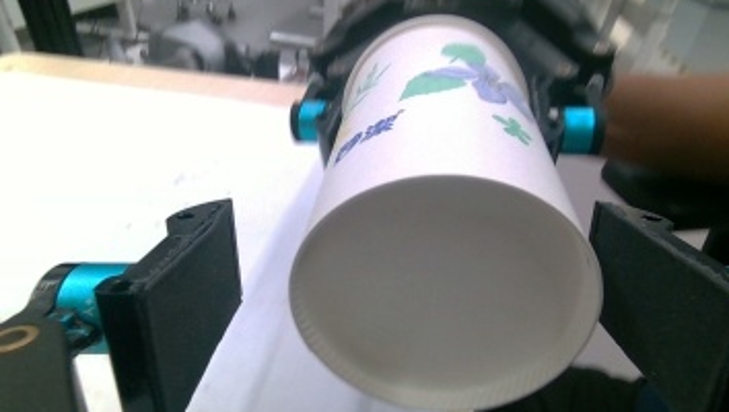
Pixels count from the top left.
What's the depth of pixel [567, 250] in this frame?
approximately 73 mm
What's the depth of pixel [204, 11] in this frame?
approximately 2958 mm
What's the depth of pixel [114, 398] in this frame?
approximately 214 mm
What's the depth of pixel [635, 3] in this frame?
approximately 2674 mm
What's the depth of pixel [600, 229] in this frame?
approximately 97 mm
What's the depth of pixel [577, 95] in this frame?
approximately 160 mm
